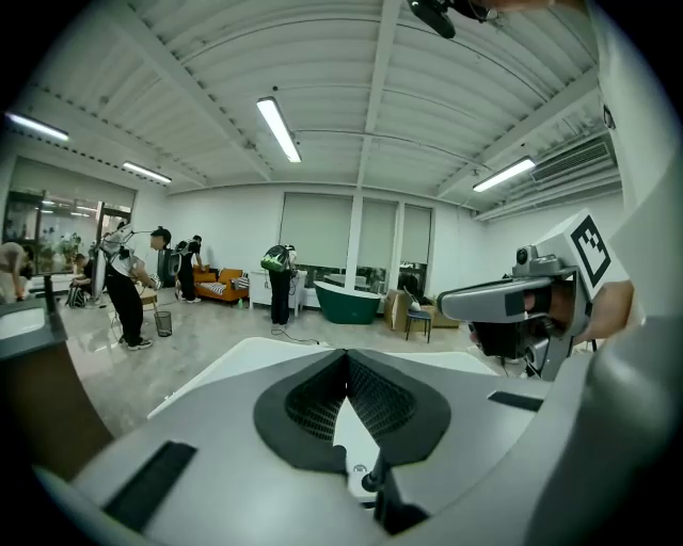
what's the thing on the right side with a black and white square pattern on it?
it looks like a hand-held gripper device with a marker cube attached, and someone's hand is by it.

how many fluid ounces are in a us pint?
there are 16 us fluid ounces in a us pint.

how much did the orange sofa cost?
i can't tell what the sofa cost just from a photo.

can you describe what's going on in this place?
it's a big, bright indoor room with white walls, a ribbed ceiling and long strip lights, seen through a fisheye lens. several people are standing or bending around the room, some wearing what look like backpacks, with furniture set along the far wall. a gripper's jaws fill the bottom of the view.

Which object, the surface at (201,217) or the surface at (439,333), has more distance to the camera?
surface at (201,217)

